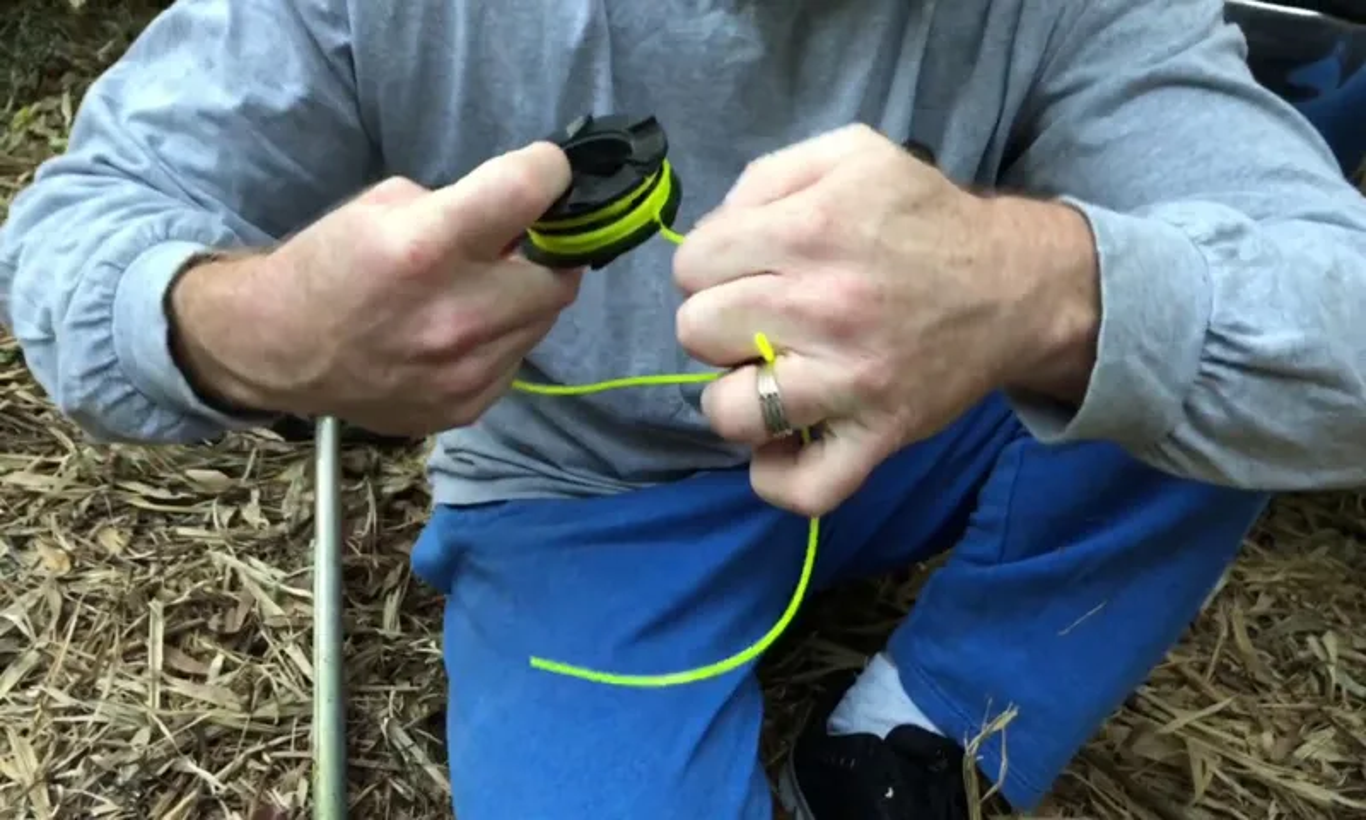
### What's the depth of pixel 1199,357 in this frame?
approx. 94 cm

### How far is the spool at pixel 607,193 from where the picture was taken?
approx. 86 cm

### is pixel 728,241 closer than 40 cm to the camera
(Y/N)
N

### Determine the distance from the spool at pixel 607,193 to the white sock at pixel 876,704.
approx. 47 cm

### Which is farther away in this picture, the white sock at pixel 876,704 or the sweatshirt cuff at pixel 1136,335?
the white sock

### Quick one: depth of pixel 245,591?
approx. 136 cm

